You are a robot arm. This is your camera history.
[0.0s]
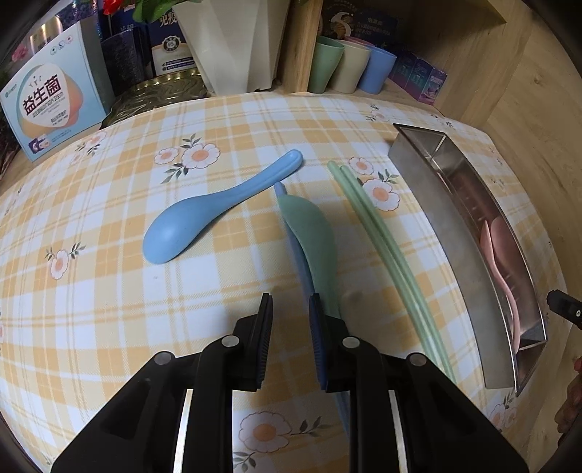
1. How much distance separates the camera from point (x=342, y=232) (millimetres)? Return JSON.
{"value_mm": 166}
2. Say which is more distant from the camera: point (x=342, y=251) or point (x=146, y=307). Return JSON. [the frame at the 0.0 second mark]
{"value": "point (x=342, y=251)"}
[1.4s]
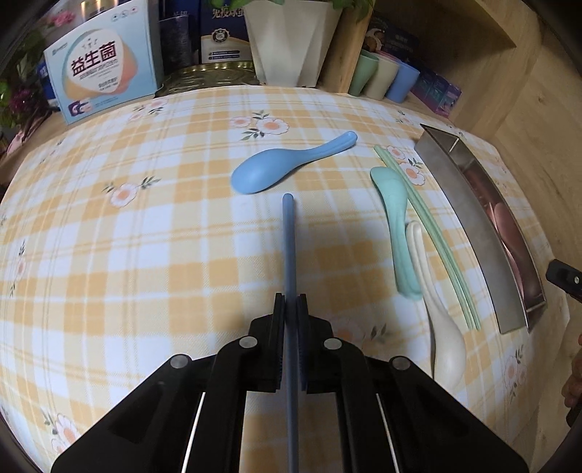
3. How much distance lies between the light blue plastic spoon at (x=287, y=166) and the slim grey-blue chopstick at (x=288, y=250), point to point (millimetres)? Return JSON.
{"value_mm": 79}
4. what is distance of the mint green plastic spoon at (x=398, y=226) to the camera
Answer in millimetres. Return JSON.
{"value_mm": 175}
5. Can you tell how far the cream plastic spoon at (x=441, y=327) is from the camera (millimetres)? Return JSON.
{"value_mm": 137}
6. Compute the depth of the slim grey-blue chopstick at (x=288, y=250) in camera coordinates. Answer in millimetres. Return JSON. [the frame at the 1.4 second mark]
{"value_mm": 148}
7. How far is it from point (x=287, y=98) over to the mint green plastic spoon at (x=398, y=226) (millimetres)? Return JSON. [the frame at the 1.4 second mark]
{"value_mm": 244}
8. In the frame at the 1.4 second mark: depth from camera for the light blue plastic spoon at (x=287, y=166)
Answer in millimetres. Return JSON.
{"value_mm": 184}
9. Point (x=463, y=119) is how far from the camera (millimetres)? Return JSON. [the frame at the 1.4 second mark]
{"value_mm": 420}
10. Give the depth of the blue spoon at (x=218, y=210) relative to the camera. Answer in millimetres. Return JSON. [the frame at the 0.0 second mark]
{"value_mm": 153}
